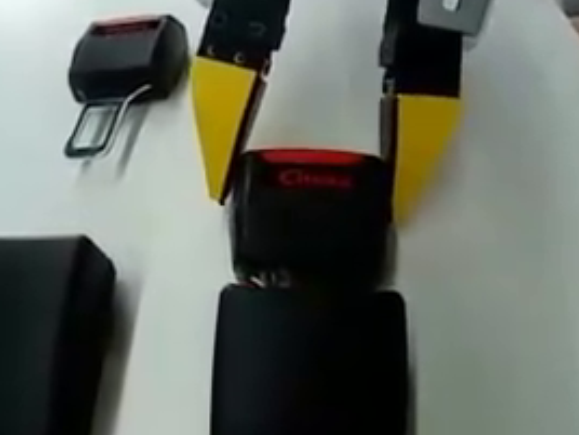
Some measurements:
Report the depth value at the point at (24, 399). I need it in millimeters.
about 106 millimeters
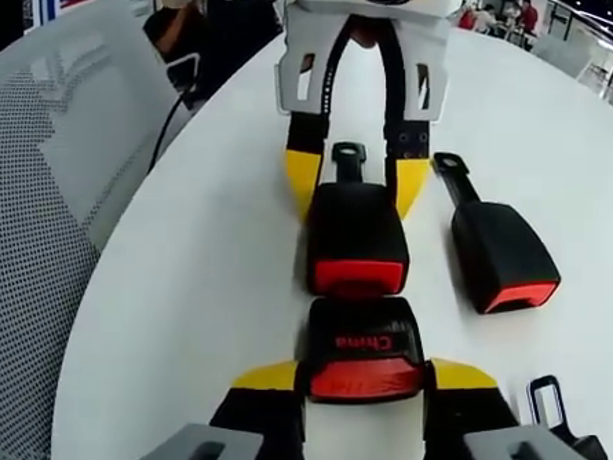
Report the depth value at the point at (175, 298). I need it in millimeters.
about 160 millimeters
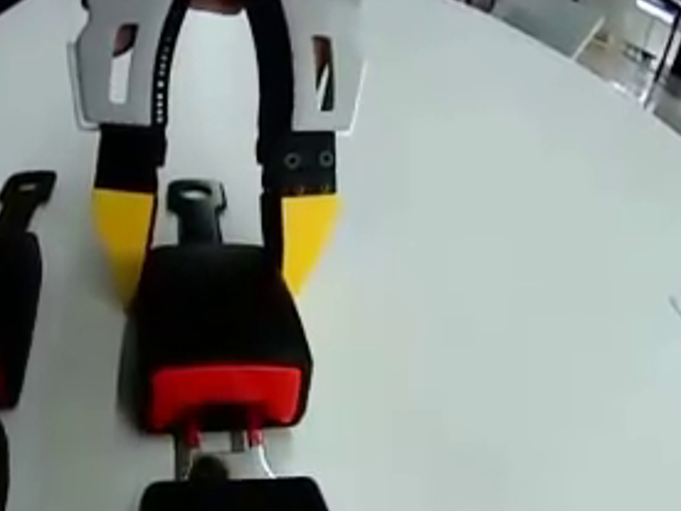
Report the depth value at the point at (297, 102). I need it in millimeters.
about 176 millimeters
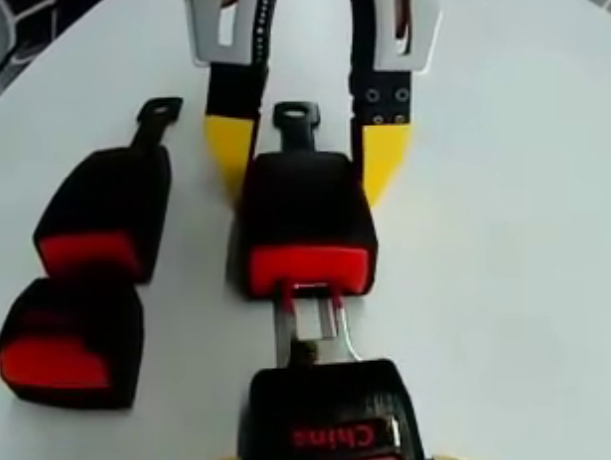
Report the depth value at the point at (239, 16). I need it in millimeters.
about 154 millimeters
